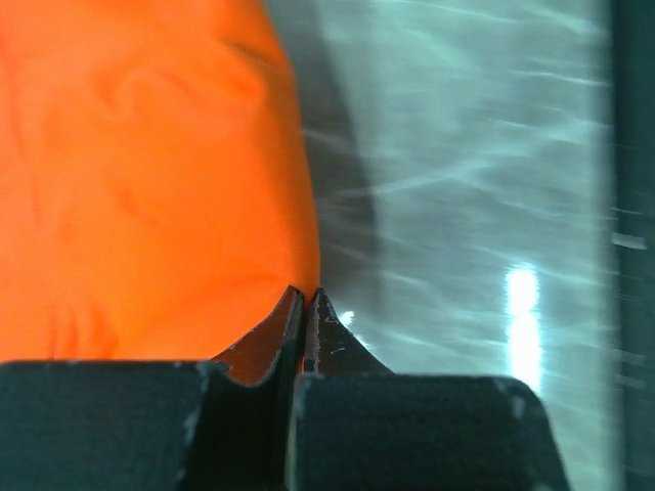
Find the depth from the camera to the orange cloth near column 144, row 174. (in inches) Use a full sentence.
The estimated depth of the orange cloth near column 144, row 174 from the camera is 8.8 in.
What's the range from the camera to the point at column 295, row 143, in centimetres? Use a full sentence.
The distance between the lens and the point at column 295, row 143 is 18.9 cm.
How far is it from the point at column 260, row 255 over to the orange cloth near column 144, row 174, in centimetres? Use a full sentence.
The Euclidean distance from the point at column 260, row 255 to the orange cloth near column 144, row 174 measures 8.8 cm.
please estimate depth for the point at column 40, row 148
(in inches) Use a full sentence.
The point at column 40, row 148 appears at a camera distance of 9.4 in.
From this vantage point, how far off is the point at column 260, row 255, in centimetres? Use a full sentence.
Along the camera's viewing axis, the point at column 260, row 255 is 19.3 cm out.
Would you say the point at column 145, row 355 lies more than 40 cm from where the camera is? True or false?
False
